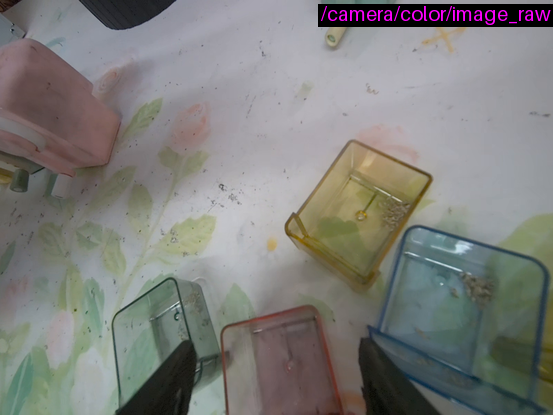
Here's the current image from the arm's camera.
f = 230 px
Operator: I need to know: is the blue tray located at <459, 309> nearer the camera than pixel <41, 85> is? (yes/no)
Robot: yes
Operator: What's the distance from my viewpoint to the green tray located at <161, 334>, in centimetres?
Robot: 15 cm
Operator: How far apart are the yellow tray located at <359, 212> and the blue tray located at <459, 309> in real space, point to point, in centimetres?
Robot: 6 cm
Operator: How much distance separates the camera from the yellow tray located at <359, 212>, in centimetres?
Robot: 14 cm
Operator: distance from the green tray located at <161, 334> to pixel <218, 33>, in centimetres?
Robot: 26 cm
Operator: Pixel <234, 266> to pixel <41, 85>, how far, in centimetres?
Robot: 19 cm
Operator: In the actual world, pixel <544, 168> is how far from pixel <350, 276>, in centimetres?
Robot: 11 cm
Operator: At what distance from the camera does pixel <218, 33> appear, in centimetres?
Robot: 24 cm
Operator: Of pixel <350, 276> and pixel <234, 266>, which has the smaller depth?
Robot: pixel <350, 276>
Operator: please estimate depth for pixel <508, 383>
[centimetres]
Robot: 9 cm
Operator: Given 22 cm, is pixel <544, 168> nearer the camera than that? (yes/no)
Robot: yes
